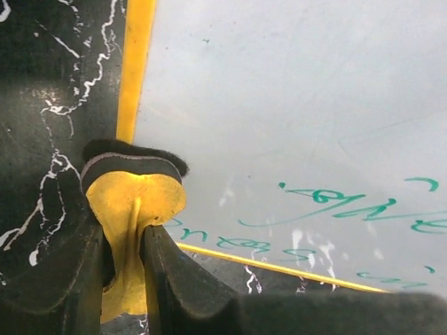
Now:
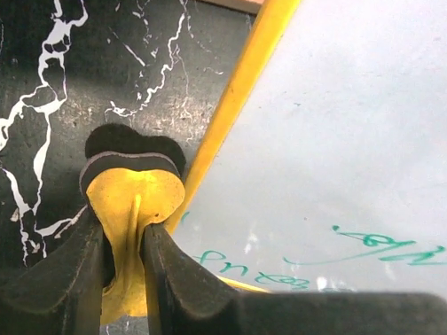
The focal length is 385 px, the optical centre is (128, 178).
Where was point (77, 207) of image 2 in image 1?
[24, 216]
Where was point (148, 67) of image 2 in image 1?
[83, 59]
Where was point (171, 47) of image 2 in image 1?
[106, 34]
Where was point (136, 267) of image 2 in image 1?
moved
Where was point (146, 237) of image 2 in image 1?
on the gripper
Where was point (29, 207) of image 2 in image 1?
out of view
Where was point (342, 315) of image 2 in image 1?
on the gripper
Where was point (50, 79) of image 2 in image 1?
out of view
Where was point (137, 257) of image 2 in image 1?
moved
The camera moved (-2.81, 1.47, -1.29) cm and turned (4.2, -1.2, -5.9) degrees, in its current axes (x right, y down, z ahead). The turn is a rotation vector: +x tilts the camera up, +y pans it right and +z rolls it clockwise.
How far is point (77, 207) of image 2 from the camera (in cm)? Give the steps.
Same point in image 1: (24, 216)
Lens distortion: small
Corrected for the turn = (24, 216) rotated by (-4.2, 1.2, 5.9) degrees = (27, 234)
Parallax in x = 27 - 77 = -50 px
Pixels from centre = 27 - 128 = -101 px
Depth = (focal length * move right - pixels from centre * move ahead) / parallax = (385 * (-2.81) - (-101) * (-1.29)) / (-50) = (-1081.85 - 130.29) / (-50) = -1212.14 / (-50) = 24.2 cm
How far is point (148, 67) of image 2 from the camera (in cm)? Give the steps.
Same point in image 1: (83, 59)
Lens distortion: small
Corrected for the turn = (83, 59) rotated by (-4.2, 1.2, 5.9) degrees = (103, 86)
Parallax in x = 103 - 148 = -45 px
Pixels from centre = 103 - 128 = -25 px
Depth = (focal length * move right - pixels from centre * move ahead) / parallax = (385 * (-2.81) - (-25) * (-1.29)) / (-45) = (-1081.85 - 32.25) / (-45) = -1114.1 / (-45) = 24.8 cm
